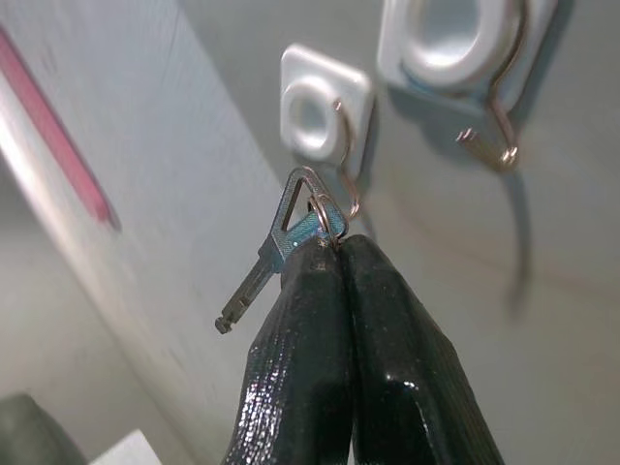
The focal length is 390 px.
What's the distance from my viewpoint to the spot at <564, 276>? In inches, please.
around 4.0in
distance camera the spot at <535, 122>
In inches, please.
around 3.5in
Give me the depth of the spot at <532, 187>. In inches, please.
around 3.8in
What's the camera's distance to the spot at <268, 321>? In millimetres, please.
around 69mm
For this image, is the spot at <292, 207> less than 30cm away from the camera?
yes
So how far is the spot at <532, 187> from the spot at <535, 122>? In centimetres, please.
around 1.6cm
